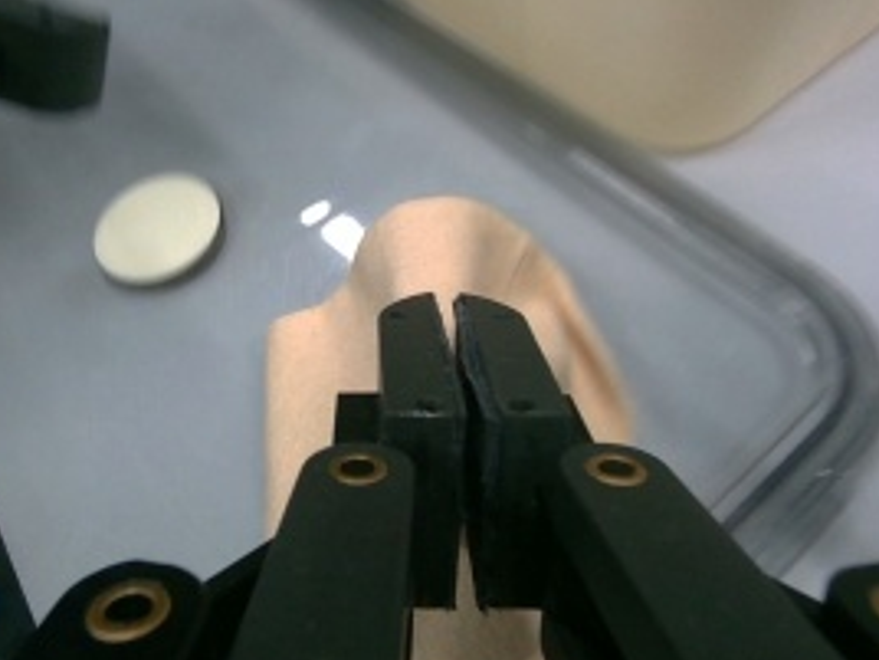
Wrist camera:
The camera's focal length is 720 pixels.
[request] Does the small white disc surpass 0.02 metres in width? (Y/N)
[reply] Y
[request] Distance of the small white disc from the lens? Tell me briefly.
[reply] 0.190 metres.
[request] Estimate the camera's range to the beige cloth. Answer in a sentence.
[reply] The beige cloth sits about 0.119 metres away.
